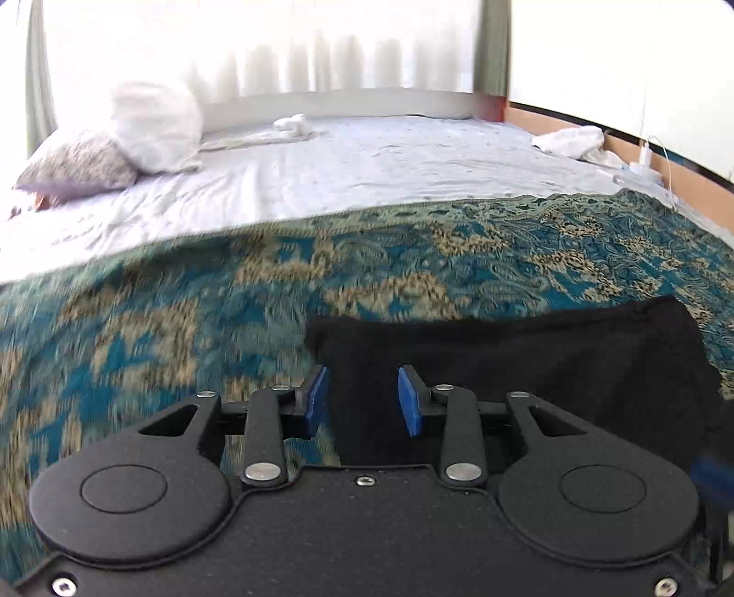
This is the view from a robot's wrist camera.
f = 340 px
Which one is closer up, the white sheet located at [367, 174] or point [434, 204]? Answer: point [434, 204]
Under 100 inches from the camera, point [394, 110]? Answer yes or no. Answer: yes
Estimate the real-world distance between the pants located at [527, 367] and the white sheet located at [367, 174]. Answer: about 21.4 inches
